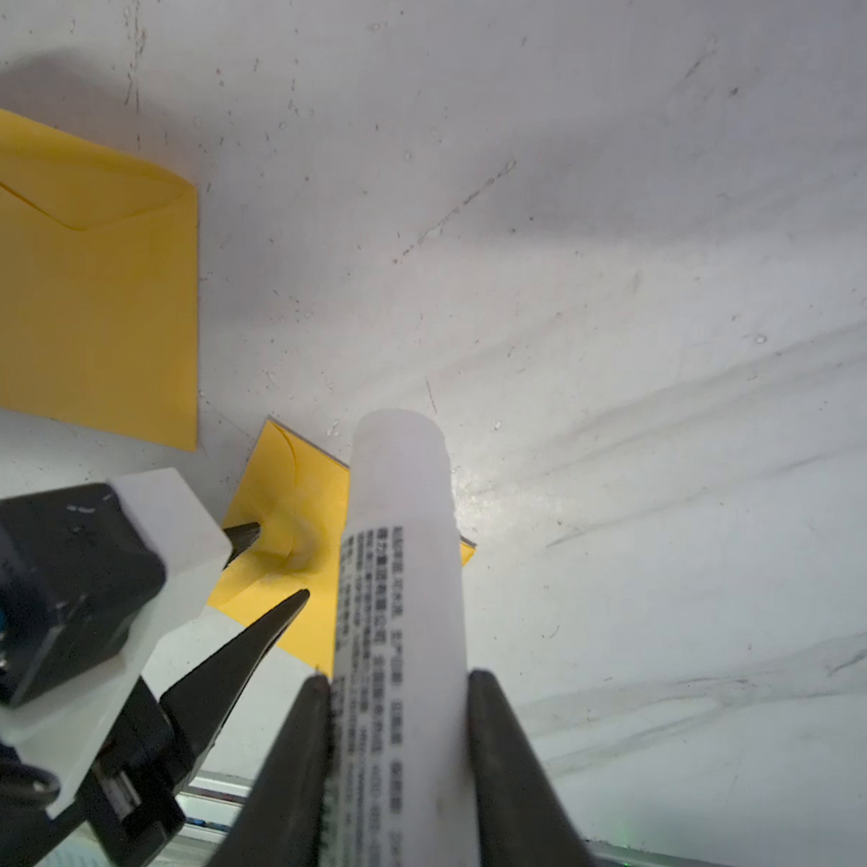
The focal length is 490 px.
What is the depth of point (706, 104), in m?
0.159
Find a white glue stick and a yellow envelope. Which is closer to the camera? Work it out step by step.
White glue stick: pixel (400, 790), depth ≈ 6.8 cm
Yellow envelope: pixel (82, 221), depth ≈ 20.8 cm
Comparison: 6.8 < 20.8
Closer to the camera: white glue stick
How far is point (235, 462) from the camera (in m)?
0.234
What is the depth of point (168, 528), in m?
0.120
